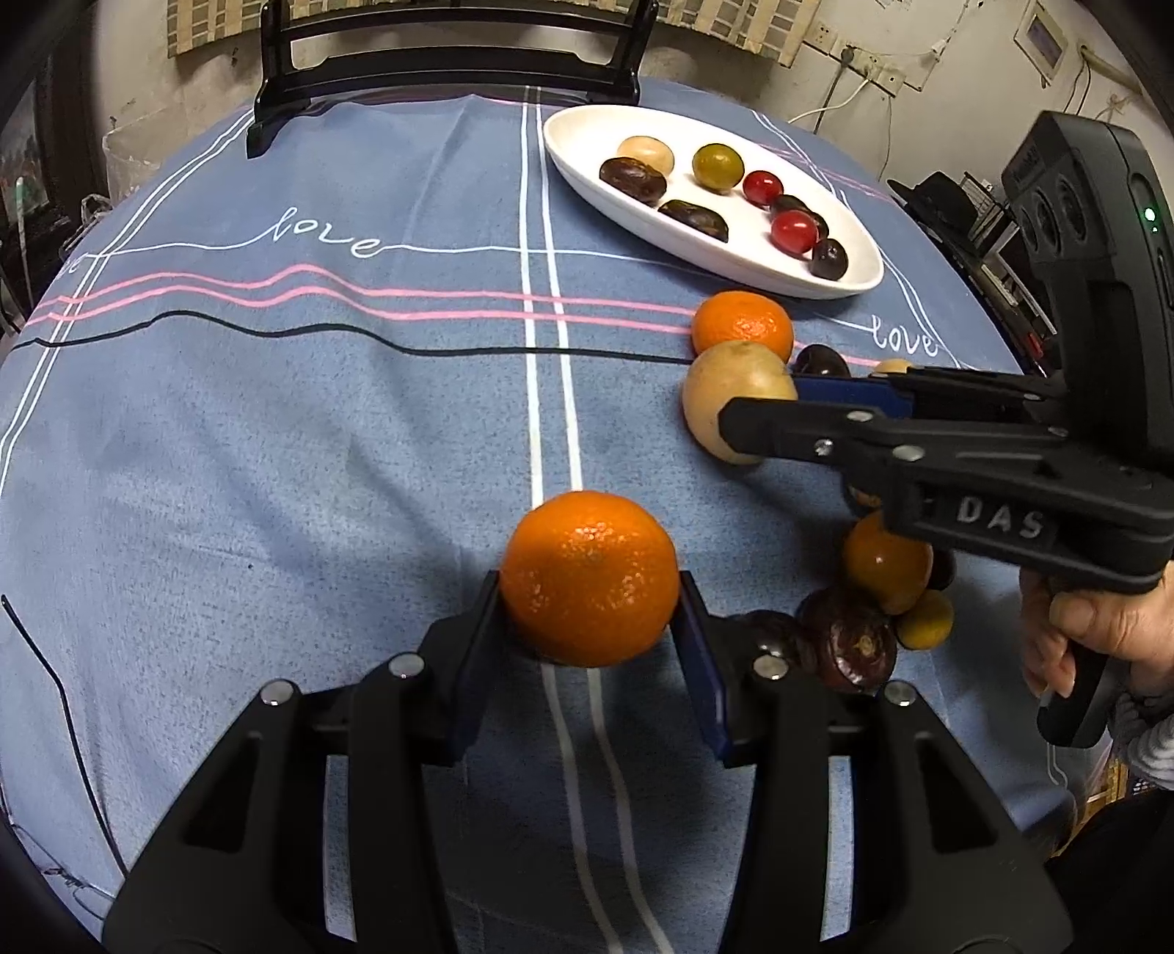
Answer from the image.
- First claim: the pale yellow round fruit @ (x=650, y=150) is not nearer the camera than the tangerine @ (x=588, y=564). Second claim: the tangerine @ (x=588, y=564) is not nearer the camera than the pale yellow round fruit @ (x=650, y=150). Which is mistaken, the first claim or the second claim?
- The second claim
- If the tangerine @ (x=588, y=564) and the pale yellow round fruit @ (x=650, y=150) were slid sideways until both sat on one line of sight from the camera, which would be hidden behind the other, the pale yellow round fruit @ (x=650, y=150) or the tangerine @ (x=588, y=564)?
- The pale yellow round fruit
